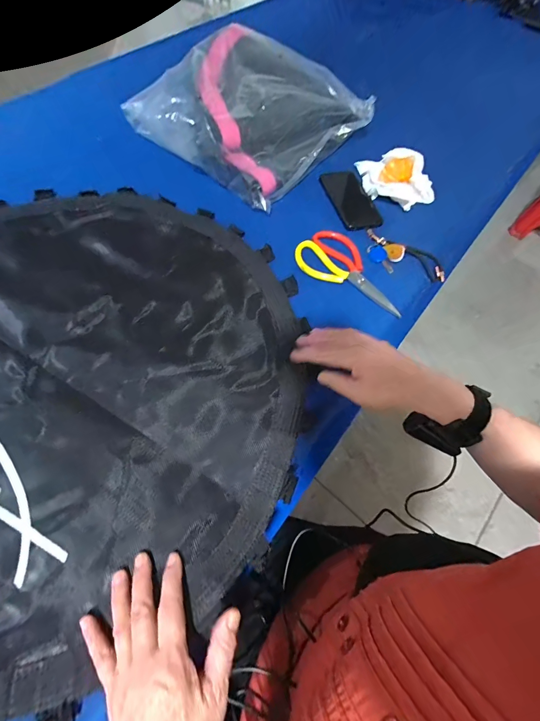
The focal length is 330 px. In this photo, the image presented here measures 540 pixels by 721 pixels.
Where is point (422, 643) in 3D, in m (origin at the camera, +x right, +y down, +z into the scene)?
(0.095, 0.176, 0.205)

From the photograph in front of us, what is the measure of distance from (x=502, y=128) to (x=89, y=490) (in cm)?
162.0

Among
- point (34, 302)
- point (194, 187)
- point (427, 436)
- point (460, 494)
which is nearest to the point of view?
point (427, 436)

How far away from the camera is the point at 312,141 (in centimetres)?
67.0

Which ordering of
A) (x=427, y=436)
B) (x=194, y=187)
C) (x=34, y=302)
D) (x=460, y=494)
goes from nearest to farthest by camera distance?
(x=427, y=436) → (x=34, y=302) → (x=194, y=187) → (x=460, y=494)

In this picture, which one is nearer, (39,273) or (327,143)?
(39,273)

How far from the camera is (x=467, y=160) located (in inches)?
51.87

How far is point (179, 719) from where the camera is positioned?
26.7 cm

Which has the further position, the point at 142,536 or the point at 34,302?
the point at 34,302

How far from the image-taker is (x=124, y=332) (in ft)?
1.659

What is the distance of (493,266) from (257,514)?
71.09 inches

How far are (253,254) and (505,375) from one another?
4.181 feet

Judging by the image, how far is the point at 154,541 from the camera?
374mm

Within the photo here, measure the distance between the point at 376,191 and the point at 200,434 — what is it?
0.575 metres

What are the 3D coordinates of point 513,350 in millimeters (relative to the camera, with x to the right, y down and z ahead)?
(973, -40, 1316)

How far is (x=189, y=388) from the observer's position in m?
0.474

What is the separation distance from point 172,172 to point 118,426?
0.524 metres

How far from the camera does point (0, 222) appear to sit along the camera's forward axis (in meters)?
0.579

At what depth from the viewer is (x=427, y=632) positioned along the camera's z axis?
20.8 cm

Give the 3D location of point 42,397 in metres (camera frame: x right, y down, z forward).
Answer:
(-0.310, 0.050, 0.449)

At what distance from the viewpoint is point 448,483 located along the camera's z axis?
107.9 centimetres

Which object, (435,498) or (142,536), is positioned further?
(435,498)

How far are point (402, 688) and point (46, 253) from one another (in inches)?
27.11
